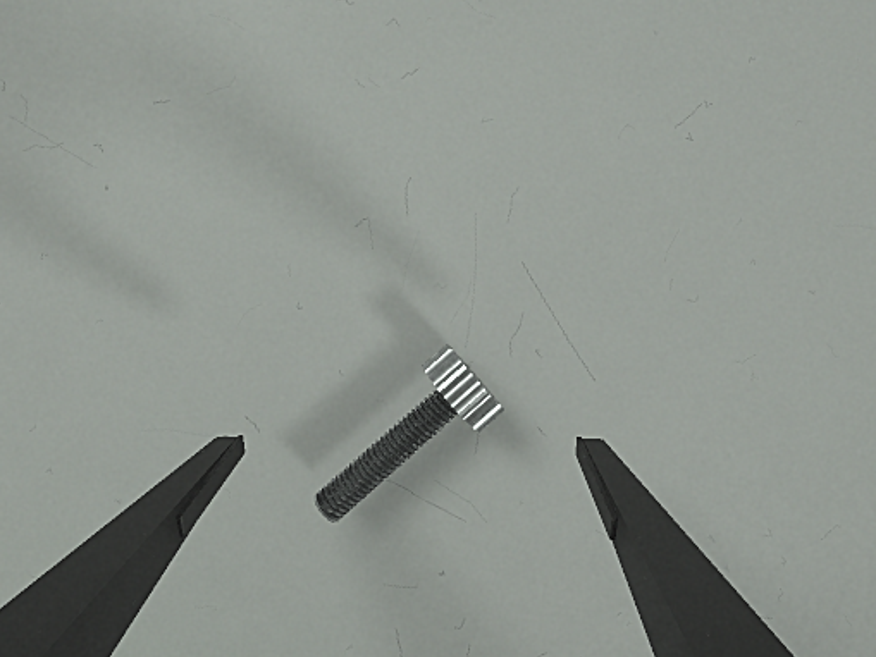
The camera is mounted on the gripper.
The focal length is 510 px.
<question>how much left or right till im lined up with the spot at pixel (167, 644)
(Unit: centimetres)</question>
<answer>Left: 7.4 cm.</answer>
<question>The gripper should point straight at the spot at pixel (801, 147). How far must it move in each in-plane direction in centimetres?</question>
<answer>Right: 11.7 cm; up: 6.6 cm.</answer>
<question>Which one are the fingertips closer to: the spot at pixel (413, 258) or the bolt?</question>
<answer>The bolt.</answer>
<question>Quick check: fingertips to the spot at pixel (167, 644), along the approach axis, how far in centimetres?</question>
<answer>1.2 cm.</answer>
